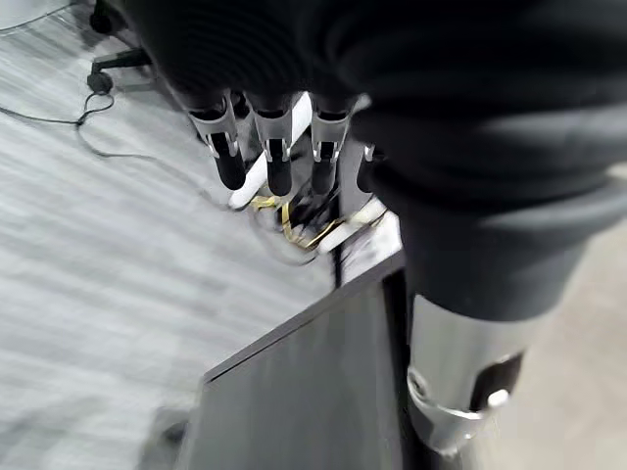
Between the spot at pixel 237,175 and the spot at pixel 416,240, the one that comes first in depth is the spot at pixel 416,240.
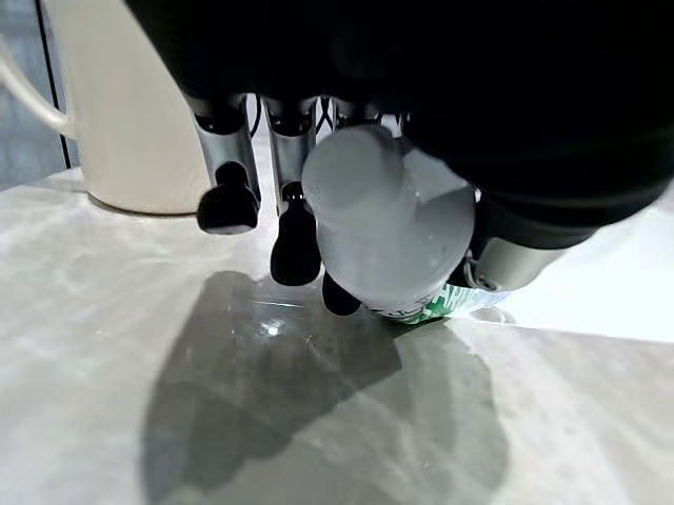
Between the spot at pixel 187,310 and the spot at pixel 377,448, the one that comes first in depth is the spot at pixel 377,448.
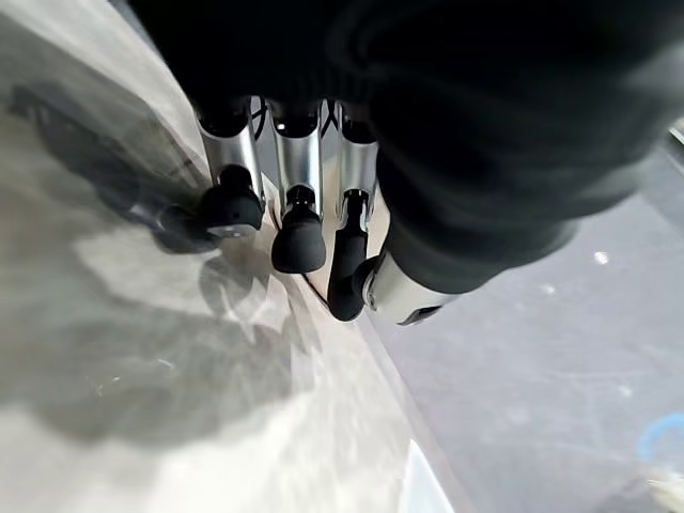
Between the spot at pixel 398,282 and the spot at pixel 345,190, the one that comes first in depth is the spot at pixel 398,282.
